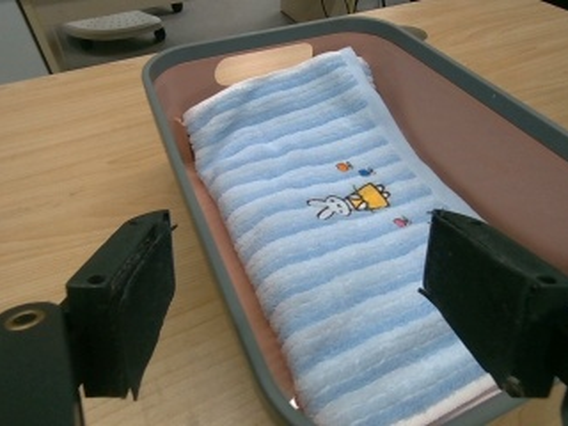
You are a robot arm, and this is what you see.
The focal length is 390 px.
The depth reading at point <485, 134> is twenty-five centimetres.
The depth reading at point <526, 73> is forty-three centimetres.
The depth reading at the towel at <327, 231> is twenty-four centimetres.
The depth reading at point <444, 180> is twenty-nine centimetres.
